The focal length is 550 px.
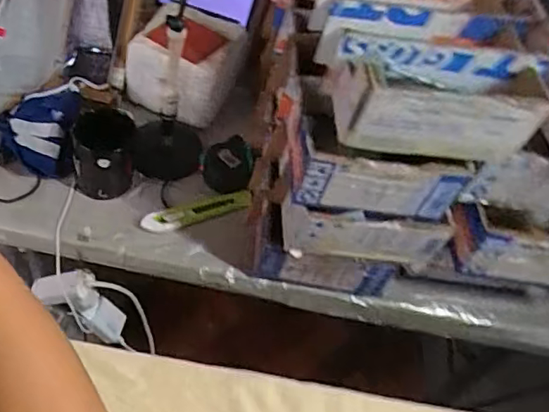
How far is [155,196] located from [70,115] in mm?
164

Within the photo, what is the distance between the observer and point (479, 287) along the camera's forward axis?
0.781 meters

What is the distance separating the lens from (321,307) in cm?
73.8

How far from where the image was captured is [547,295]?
0.772m

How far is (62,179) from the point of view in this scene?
716 millimetres

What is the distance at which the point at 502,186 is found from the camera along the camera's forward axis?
620 millimetres

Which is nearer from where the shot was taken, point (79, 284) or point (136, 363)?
point (136, 363)

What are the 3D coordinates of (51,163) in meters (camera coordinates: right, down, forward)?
(-0.303, -0.058, 0.701)

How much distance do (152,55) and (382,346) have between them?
2.741 ft

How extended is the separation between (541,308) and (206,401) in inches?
19.40

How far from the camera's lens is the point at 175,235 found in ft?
2.346

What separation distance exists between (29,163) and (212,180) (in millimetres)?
255

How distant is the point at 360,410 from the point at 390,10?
36.0 cm

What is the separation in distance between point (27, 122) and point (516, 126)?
55.8cm

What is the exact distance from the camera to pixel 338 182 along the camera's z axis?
544 millimetres

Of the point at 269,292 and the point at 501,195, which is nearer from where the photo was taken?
the point at 501,195

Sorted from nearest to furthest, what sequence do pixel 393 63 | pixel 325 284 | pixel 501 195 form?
pixel 393 63
pixel 501 195
pixel 325 284

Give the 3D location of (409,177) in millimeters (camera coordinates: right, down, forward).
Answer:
(120, -27, 545)

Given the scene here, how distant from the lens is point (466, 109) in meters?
0.489

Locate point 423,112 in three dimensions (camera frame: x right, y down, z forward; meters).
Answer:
(0.118, -0.079, 0.485)

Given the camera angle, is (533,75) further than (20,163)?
No

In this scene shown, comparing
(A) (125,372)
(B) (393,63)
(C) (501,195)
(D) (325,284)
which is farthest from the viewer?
(D) (325,284)

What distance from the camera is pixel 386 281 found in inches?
27.71
